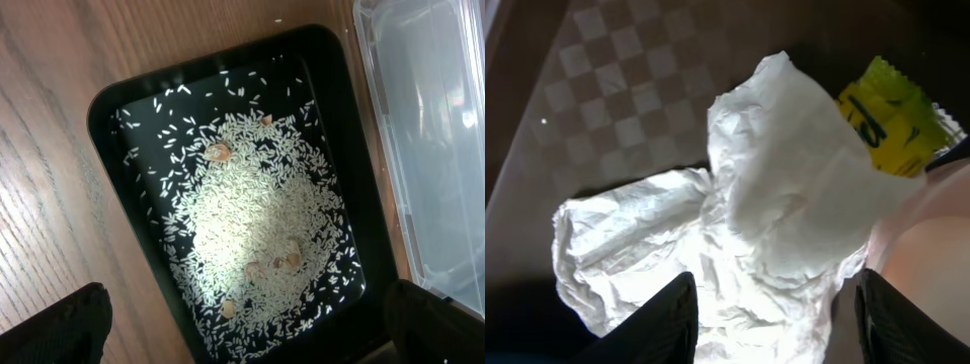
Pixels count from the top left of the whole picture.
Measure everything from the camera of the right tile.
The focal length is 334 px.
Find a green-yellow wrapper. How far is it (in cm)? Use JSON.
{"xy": [887, 123], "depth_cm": 12.2}
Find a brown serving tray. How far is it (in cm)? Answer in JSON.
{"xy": [600, 108], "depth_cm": 15.1}
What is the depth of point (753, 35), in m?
0.146
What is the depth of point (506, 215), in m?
0.160
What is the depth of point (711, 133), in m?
0.135
